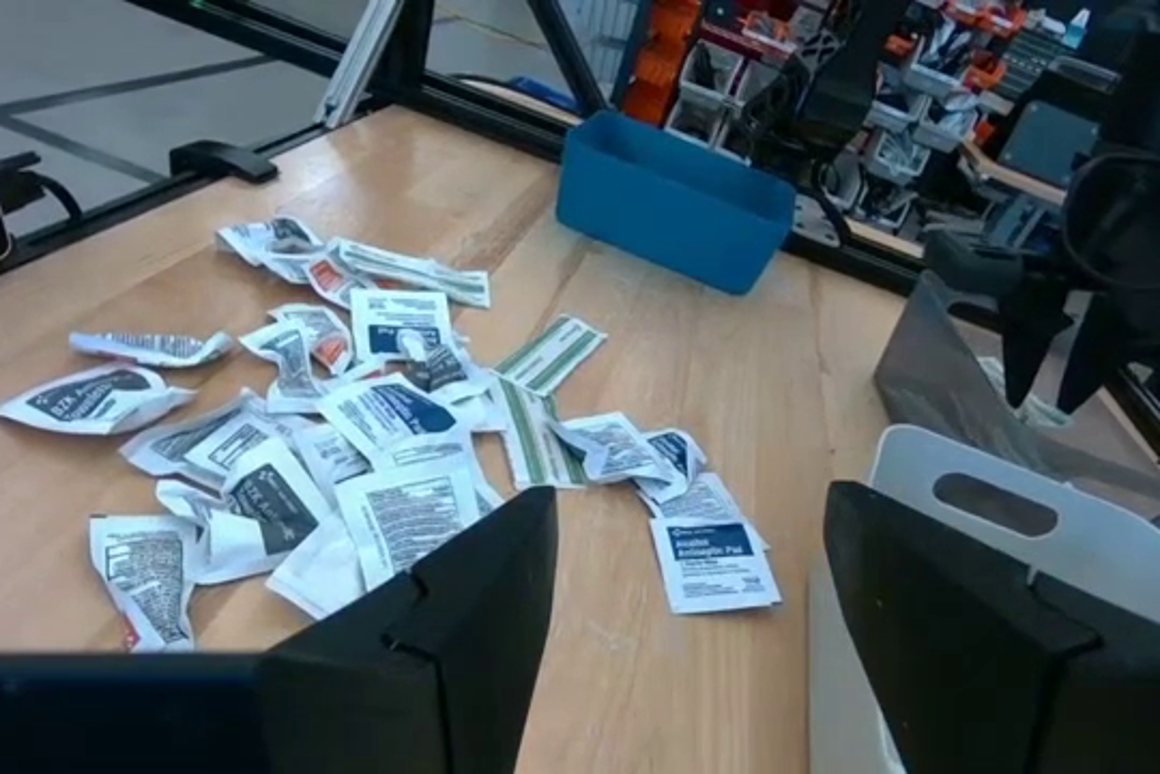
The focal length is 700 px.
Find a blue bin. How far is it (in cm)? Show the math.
Position in the image: (658, 196)
Edge pixels: (563, 158), (778, 245)
Size in pixels = √((778 − 563)² + (245 − 158)²) = 232 px
Real size ≈ 17.6 cm
Depth = focal length × real size / size in pixels = 700 × 17.6 / 232 = 53.1 cm
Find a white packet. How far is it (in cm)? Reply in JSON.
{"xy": [110, 398], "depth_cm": 27.4}
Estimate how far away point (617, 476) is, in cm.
33.4
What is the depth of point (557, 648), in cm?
26.0
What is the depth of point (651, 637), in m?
0.276
